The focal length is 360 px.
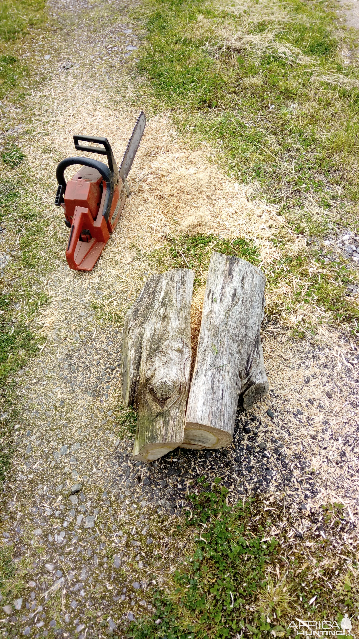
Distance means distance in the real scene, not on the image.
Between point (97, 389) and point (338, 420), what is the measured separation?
87.4 inches

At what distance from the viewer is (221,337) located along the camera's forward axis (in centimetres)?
284

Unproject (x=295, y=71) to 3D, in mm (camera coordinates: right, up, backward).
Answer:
(2059, 4377, -6391)

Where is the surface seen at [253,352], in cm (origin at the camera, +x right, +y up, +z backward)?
(61, -27, -297)

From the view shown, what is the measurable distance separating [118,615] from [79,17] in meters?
9.97

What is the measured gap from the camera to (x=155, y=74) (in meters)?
6.43

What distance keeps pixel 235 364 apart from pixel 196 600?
1.61 meters

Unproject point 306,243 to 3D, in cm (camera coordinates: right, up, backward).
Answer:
(156, 93, -444)

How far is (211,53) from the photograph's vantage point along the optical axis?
664 centimetres

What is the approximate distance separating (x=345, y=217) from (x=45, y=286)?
385cm

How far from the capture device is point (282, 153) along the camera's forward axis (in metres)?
5.35

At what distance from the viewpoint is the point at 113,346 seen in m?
3.65

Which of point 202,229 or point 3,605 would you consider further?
point 202,229

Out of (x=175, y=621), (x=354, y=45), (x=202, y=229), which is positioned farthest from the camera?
(x=354, y=45)

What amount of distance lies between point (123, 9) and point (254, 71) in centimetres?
358

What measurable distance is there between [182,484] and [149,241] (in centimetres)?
275

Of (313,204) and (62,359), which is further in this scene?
(313,204)

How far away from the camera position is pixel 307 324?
3.81 meters

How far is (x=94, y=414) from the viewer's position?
3.25 m

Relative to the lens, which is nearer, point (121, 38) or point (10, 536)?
point (10, 536)

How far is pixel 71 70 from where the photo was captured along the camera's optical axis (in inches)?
261

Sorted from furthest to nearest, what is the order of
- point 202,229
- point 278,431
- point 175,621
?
point 202,229 → point 278,431 → point 175,621

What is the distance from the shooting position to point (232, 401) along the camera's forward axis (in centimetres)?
264
